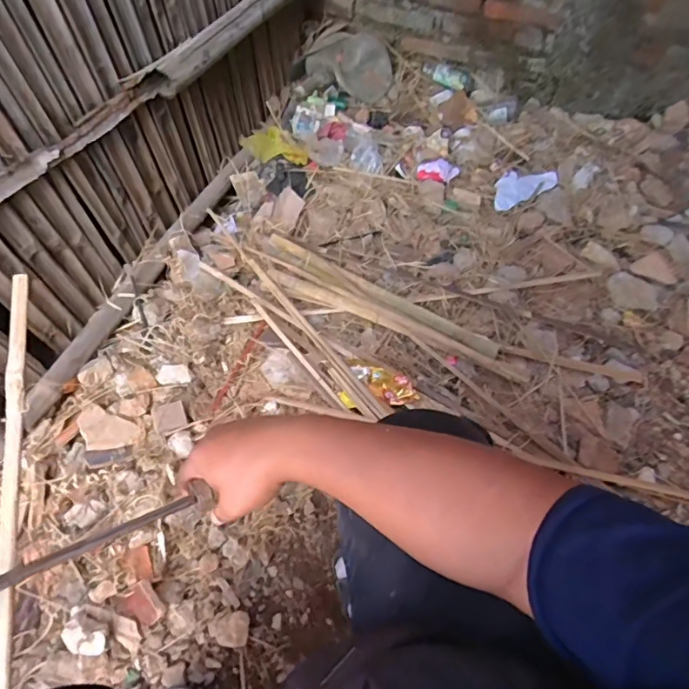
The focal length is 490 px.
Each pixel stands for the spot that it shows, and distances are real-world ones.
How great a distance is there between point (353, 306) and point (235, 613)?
59.4 centimetres

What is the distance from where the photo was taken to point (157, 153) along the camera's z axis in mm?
1042

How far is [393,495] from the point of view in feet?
1.240

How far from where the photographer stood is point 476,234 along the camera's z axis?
1128mm

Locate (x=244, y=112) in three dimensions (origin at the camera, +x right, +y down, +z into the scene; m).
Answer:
(-0.270, -0.622, 1.313)

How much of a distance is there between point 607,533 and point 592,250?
0.939 m

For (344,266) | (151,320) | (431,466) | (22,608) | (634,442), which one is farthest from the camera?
(344,266)

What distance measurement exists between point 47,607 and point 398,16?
1679 mm

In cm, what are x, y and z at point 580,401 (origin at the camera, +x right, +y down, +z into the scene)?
(44.1, 10.6, 91.3)

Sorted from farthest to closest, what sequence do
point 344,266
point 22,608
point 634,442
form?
point 344,266 → point 634,442 → point 22,608

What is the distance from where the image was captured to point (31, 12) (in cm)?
73.1

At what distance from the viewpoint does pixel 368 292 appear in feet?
3.381

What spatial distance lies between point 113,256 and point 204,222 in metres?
0.241

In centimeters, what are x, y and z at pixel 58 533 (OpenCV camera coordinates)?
(-45.5, 30.1, 77.8)

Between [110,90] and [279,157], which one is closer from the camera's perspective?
[110,90]

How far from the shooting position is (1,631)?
36.8 cm

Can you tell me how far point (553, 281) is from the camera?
3.425 ft

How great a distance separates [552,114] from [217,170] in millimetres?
994

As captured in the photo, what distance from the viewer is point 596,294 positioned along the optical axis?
3.369ft

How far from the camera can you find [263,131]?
1384mm

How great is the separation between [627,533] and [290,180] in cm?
114.6

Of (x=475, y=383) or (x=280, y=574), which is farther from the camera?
(x=475, y=383)

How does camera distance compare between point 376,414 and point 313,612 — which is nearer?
point 313,612
